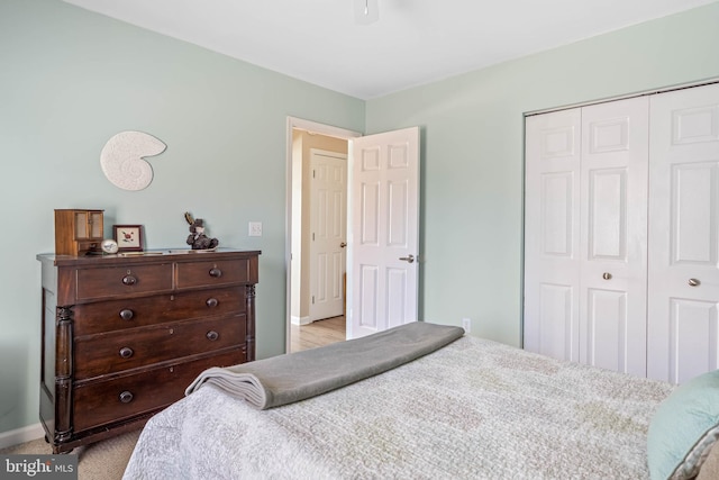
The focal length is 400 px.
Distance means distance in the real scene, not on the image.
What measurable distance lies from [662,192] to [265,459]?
2715 mm

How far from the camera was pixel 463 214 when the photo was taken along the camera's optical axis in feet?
11.1

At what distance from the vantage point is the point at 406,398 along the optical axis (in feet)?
4.23

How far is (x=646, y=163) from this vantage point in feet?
8.29

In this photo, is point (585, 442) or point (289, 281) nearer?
point (585, 442)

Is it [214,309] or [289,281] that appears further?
[289,281]

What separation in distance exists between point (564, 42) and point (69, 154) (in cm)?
327

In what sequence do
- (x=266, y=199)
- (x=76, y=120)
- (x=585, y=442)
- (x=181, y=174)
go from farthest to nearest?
1. (x=266, y=199)
2. (x=181, y=174)
3. (x=76, y=120)
4. (x=585, y=442)

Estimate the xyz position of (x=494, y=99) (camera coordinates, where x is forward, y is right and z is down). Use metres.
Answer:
(3.18, 1.08, -1.12)

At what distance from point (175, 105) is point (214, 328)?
61.0 inches

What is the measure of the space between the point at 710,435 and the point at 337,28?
268cm

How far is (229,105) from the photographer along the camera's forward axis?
9.97 ft

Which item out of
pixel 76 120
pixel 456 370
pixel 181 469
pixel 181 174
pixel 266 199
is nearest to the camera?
pixel 181 469

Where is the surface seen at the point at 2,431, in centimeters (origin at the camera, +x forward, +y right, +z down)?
(215, -192, 103)

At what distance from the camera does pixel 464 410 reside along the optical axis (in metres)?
1.20

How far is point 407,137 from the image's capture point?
3559 mm

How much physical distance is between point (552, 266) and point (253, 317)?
7.11 ft

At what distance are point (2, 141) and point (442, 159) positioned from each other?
9.77 feet

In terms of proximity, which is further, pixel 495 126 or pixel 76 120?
pixel 495 126

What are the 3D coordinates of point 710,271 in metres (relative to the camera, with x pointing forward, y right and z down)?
(2.33, 2.05, 0.18)

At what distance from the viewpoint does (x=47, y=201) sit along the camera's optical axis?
2240mm

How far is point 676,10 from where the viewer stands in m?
2.37

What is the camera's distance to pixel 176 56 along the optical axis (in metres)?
2.75
